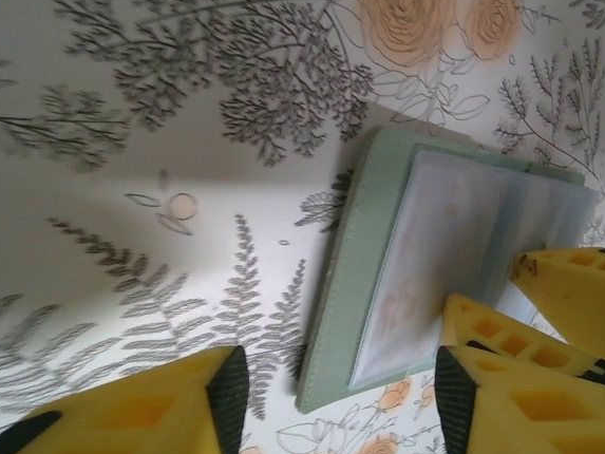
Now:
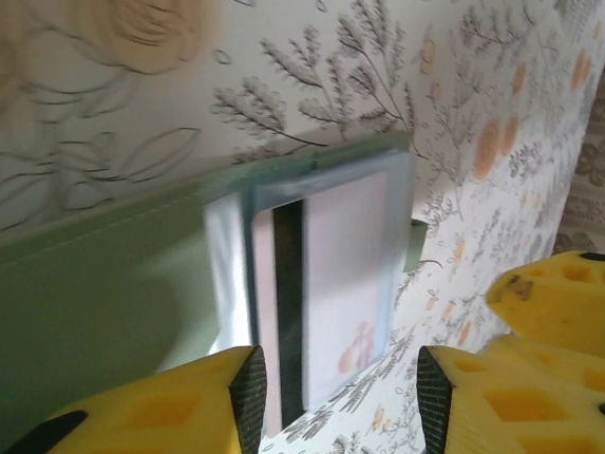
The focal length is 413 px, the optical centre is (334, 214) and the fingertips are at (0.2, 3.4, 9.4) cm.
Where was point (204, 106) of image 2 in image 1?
[496, 86]
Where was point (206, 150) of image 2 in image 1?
[488, 114]
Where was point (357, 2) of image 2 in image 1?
[585, 45]
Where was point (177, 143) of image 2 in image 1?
[478, 103]
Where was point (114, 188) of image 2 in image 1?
[447, 118]
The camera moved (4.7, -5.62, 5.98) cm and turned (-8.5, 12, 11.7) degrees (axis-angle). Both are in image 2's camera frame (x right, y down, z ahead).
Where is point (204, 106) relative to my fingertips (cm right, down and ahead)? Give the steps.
Same point in image 1: (496, 86)
Lens distortion: small
Without the rotation = (496, 86) rotated by (8.5, -12, -11.7) degrees = (375, 2)
Disparity in x = 375 − 204 = 171 px
Pixels from centre = 375 − 334 = 41 px
Depth = (focal length × move right − pixels from centre × move ahead) / disparity = (413 × 4.7 − 41 × 5.98) / 171 = (1941.1 − 245.18) / 171 = 1695.92 / 171 = 9.9 cm
Right of the camera = (x − centre x) × depth / focal length = (204 − 334) × 9.9 / 413 = -3.1 cm
Down from the camera = (y − centre y) × depth / focal length = (106 − 214) × 9.9 / 413 = -2.6 cm
From the fingertips = (right, down, depth) − fingertips = (-3.1, -2.6, 9.9) − (0.2, 3.4, 9.4) = (-3.3, -6.0, 0.5) cm
Between the fingers? no
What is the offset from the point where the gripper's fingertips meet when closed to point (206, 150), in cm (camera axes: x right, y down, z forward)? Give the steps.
Same point in image 1: (488, 114)
Lens distortion: small
Without the rotation = (488, 114) rotated by (8.5, -12, -11.7) degrees = (372, 32)
Disparity in x = 372 − 206 = 166 px
Pixels from centre = 372 − 334 = 38 px
Depth = (focal length × move right − pixels from centre × move ahead) / disparity = (413 × 4.7 − 38 × 5.98) / 166 = (1941.1 − 227.24) / 166 = 1713.86 / 166 = 10.3 cm
Right of the camera = (x − centre x) × depth / focal length = (206 − 334) × 10.3 / 413 = -3.2 cm
Down from the camera = (y − centre y) × depth / focal length = (150 − 214) × 10.3 / 413 = -1.6 cm
From the fingertips = (right, down, depth) − fingertips = (-3.2, -1.6, 10.3) − (0.2, 3.4, 9.4) = (-3.4, -5.0, 0.9) cm
Between the fingers? no
